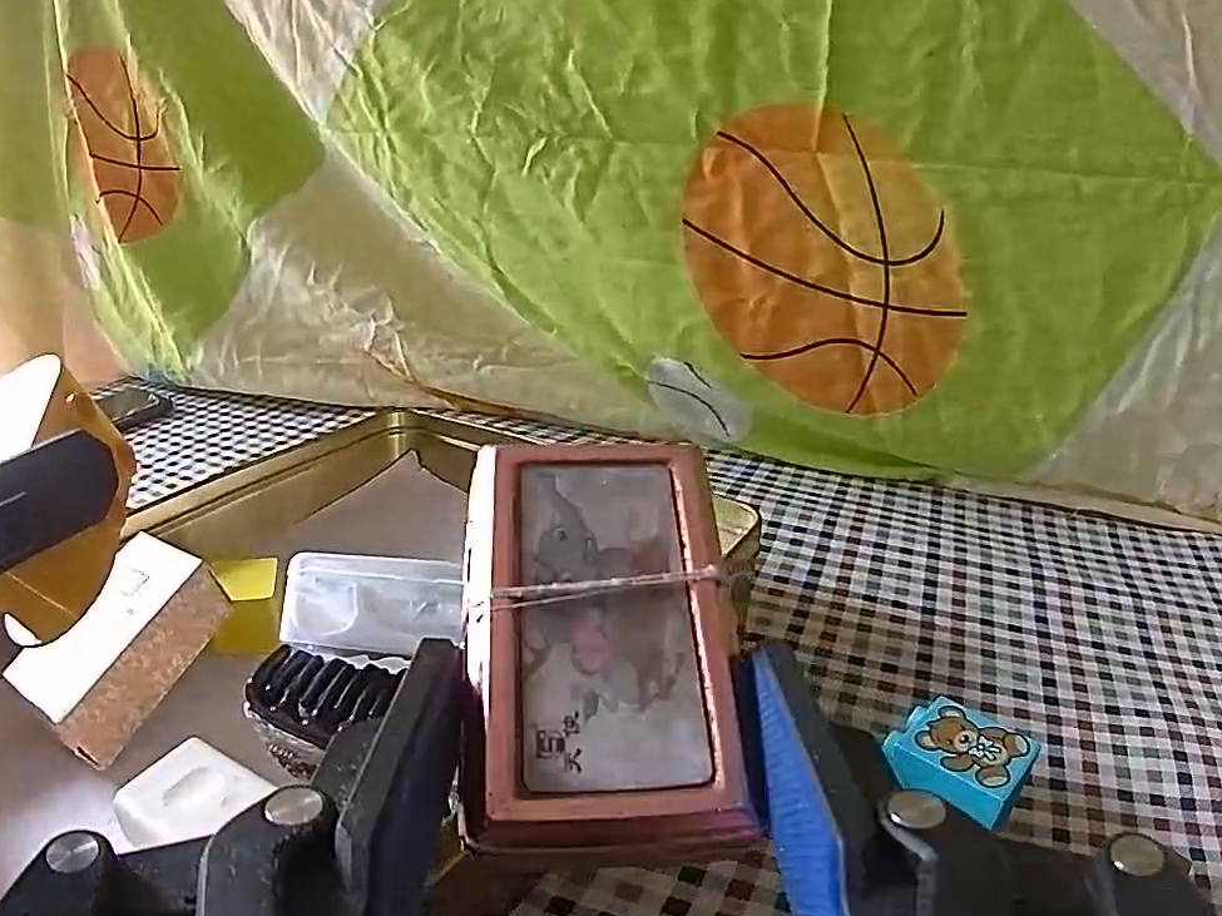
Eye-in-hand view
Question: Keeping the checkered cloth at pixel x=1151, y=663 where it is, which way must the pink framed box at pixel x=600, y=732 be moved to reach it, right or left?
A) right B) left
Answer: A

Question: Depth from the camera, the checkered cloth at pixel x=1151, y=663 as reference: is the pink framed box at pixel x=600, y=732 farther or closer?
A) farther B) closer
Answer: B

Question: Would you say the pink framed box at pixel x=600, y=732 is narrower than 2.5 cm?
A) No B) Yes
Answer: A

